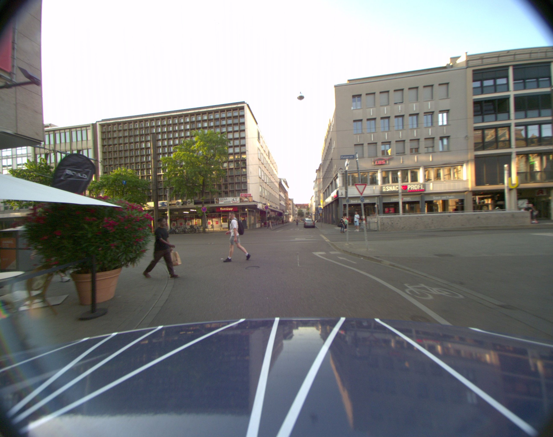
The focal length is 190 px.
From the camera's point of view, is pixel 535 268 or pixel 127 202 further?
pixel 127 202

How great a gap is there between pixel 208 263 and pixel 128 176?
24.7 m

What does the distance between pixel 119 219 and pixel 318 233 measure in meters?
18.1

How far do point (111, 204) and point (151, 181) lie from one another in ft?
97.7

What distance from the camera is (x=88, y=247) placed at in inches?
127

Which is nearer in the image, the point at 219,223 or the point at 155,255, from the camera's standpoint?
the point at 155,255

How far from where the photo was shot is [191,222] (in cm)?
2905

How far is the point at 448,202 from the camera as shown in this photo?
27.1m

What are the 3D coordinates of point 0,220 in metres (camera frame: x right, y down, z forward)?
(-2.37, 0.00, 1.66)

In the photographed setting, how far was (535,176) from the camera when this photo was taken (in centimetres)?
2262

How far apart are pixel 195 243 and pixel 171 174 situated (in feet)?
38.0

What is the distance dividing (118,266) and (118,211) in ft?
3.41

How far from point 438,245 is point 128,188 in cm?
2984

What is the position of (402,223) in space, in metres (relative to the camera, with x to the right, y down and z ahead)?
(11.42, 0.25, 17.69)

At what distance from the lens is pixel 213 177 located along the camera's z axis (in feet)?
81.0

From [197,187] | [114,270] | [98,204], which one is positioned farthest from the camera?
[197,187]

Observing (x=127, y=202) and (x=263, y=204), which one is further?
(x=263, y=204)

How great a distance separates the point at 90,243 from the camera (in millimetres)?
3213

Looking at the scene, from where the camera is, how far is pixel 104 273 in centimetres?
350

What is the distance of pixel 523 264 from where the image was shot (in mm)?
5427

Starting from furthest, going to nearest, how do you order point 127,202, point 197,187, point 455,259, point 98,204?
1. point 127,202
2. point 197,187
3. point 455,259
4. point 98,204

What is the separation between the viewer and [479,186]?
22.9 metres

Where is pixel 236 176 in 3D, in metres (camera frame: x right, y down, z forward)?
(-5.76, -6.19, 27.53)
